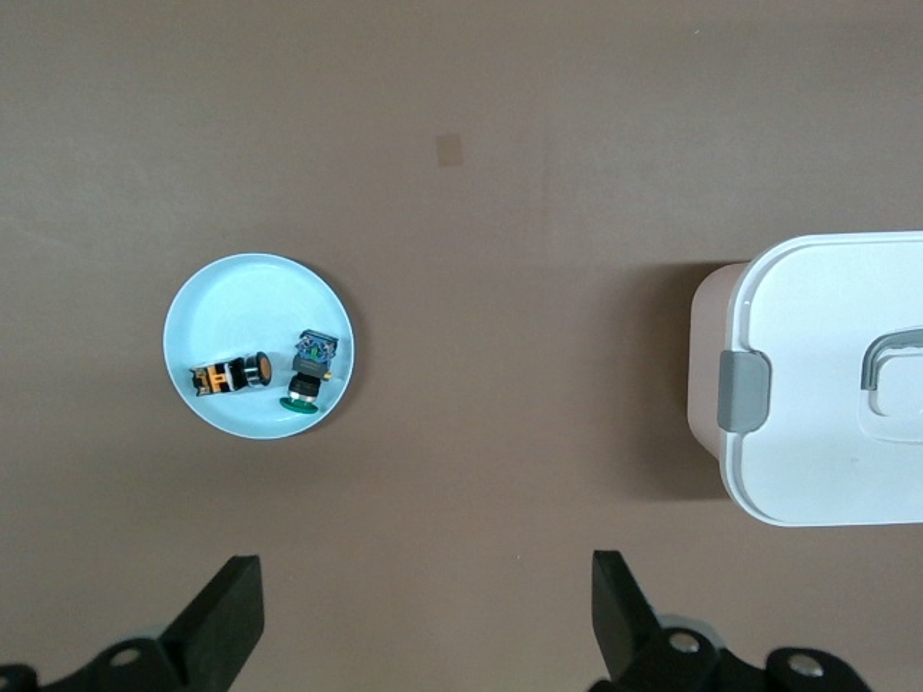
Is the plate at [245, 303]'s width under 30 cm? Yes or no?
Yes.
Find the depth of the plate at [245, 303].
Approximately 55.6 cm.
